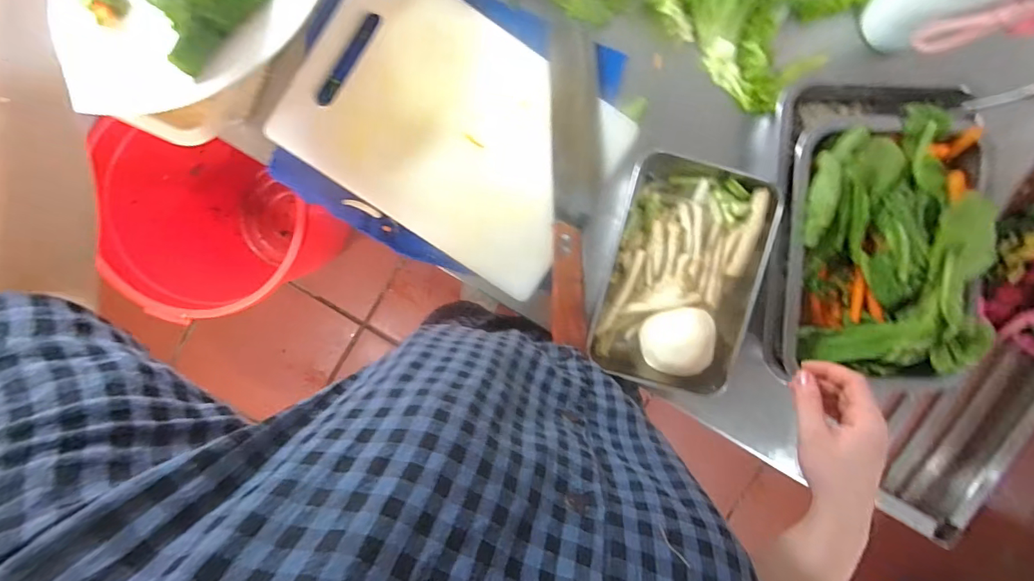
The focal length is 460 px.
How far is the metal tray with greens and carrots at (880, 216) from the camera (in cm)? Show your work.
Opposite edges: (880, 87), (880, 377)
Physical size across the view ≈ 27.9 cm
Size in the image = 377 - 87 = 290 px
Distance = focal length · physical size / size in the image = 460 · 27.9 / 290 = 44.3 cm
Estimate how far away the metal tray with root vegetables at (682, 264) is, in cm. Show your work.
Opposite edges: (712, 164), (650, 386)
Physical size across the view ≈ 23.4 cm
Size in the image = √((712 - 650)² + (386 - 164)²) = 230 px
Distance = focal length · physical size / size in the image = 460 · 23.4 / 230 = 46.8 cm
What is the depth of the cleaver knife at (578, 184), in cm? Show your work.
Opposite edges: (574, 22), (576, 348)
Physical size across the view ≈ 32.1 cm
Size in the image = √((576 - 574)² + (348 - 22)²) = 326 px
Distance = focal length · physical size / size in the image = 460 · 32.1 / 326 = 45.3 cm
